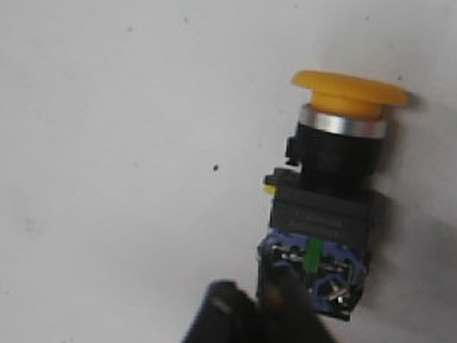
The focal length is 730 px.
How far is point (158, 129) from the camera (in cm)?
27.7
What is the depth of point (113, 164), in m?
0.28
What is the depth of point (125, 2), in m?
0.28
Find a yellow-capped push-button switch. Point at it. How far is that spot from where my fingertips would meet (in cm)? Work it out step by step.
Where the fingertips would meet: pixel (260, 335), depth ≈ 11.7 cm
Yellow-capped push-button switch: pixel (356, 98), depth ≈ 23.0 cm
Ahead = object depth - fingertip depth = 23.0 - 11.7 = 11.3 cm
Right of the fingertips ≈ 3.3 cm
Down from the fingertips ≈ -4.3 cm
Distance = √(ahead² + right² + down²) = √(11.3² + 3.3² + (-4.3)²) = 12.5 cm
